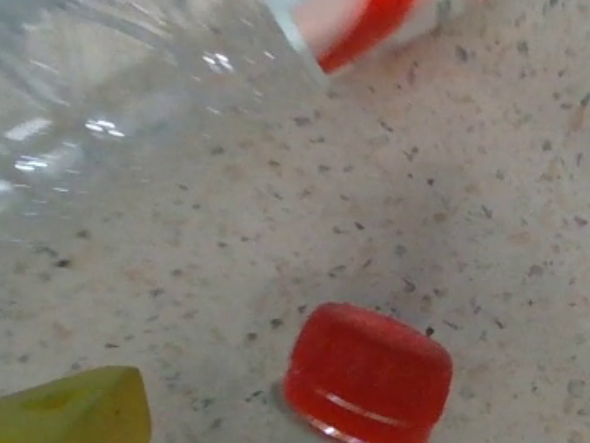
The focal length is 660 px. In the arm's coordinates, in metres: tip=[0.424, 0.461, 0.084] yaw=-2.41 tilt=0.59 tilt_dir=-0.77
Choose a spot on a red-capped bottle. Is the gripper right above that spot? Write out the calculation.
Red-capped bottle: at (364, 390)
Where the gripper would land: (391, 369)
Gap right in the image ≈ -0.005 m
Gap up in the image ≈ -0.004 m
Image right, in the arm's axes = (cos(yaw), sin(yaw)) = (cos(-2.41), sin(-2.41)) = (-0.744, -0.668)
Image up, in the arm's axes = (-sin(yaw), cos(yaw)) = (0.668, -0.744)
Move = gap right * image right + gap up * image up = -0.005 * (-0.744, -0.668) + (-0.004) * (0.668, -0.744) = (0.001, 0.006) m
New position = tip + move = (0.424, 0.461) + (0.001, 0.006) = (0.425, 0.467) m
Distance to move = sqrt(0.001^2 + 0.006^2) = 0.006 m
Lined up (within 0.02 m)? 0.006 < 0.02, so yes
